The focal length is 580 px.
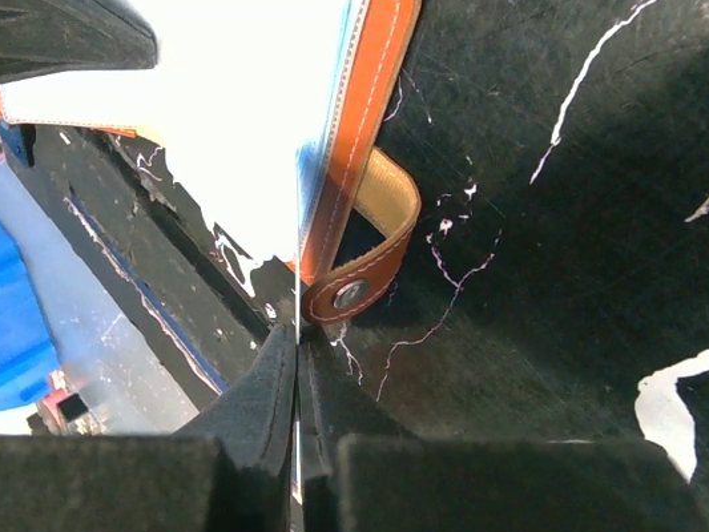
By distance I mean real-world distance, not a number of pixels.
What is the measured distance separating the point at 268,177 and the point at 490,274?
73 millimetres

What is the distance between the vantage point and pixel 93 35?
16.4 centimetres

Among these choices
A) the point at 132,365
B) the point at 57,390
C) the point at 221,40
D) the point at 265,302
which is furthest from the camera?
the point at 57,390

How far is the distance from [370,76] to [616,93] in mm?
53

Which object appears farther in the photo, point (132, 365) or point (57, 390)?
point (57, 390)

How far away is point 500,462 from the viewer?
3.4cm

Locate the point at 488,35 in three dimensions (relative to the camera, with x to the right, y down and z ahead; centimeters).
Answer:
(2.6, -4.5, 11.5)

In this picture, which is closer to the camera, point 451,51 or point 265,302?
point 451,51

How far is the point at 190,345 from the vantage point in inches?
12.64

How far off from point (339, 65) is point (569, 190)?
5.9cm

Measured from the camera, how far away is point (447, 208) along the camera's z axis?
144 millimetres

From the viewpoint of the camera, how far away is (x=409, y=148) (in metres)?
0.143

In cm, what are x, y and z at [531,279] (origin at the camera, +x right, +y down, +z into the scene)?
(4.0, 0.3, 13.6)

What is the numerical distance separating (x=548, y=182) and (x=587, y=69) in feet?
0.079

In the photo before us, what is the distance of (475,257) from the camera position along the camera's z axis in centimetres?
14.5

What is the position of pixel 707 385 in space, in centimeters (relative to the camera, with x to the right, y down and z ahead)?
(6.9, 2.3, 11.9)

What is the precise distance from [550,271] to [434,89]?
4.8 centimetres

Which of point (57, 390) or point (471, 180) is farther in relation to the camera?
point (57, 390)

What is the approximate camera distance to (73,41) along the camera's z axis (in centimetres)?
16.6

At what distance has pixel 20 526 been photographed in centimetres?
2.9

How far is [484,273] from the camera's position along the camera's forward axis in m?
0.146

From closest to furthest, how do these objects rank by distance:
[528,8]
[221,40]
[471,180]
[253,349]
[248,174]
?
1. [528,8]
2. [471,180]
3. [221,40]
4. [248,174]
5. [253,349]

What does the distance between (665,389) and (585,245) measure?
0.114 feet
